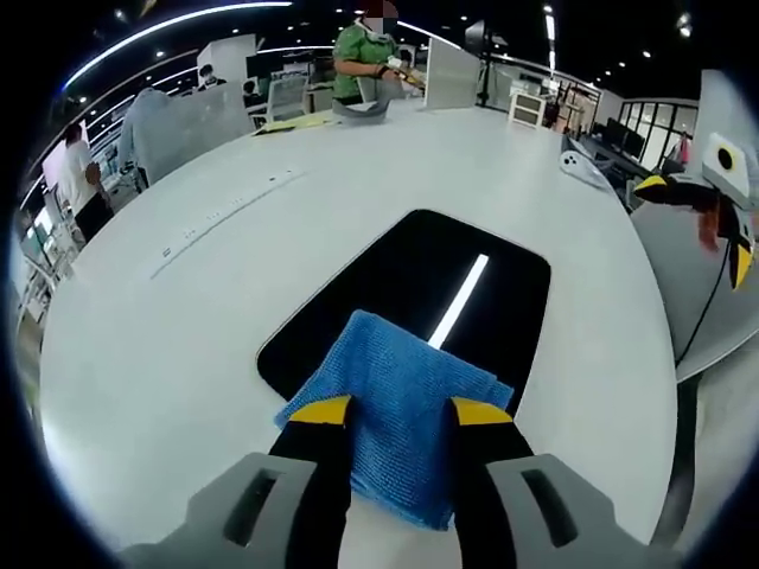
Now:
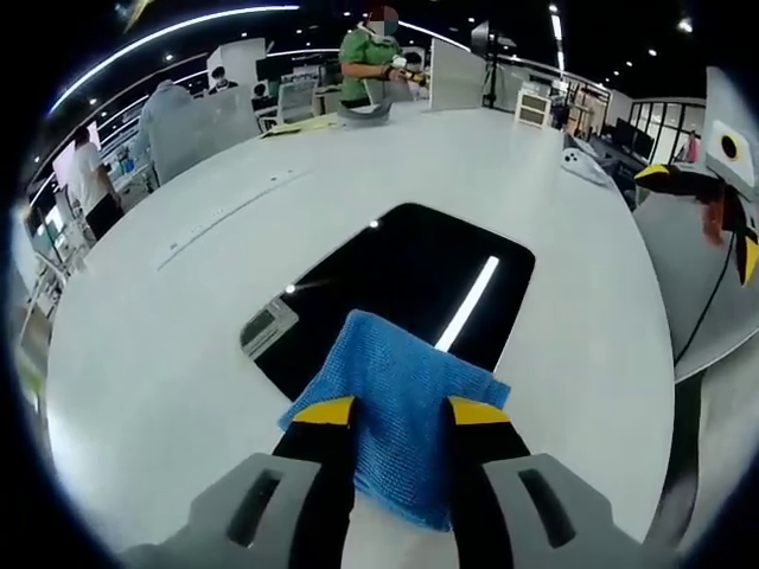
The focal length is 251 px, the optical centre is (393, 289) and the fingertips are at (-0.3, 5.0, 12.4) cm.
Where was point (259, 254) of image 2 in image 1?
[261, 262]
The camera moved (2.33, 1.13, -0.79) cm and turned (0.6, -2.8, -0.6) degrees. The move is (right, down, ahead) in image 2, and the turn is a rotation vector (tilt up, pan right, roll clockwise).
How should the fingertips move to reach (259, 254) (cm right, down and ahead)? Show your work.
Same point in image 1: (261, 262)
Lens distortion: too large to triangulate
Depth ≈ 23.1 cm
Right of the camera ≈ -13.9 cm
Down from the camera ≈ -3.6 cm
From the fingertips = (right, down, depth) - fingertips = (-13.9, -3.6, 23.1) - (-0.3, 5.0, 12.4) = (-13.6, -8.6, 10.7) cm
Would the fingertips close on that exact spot? no
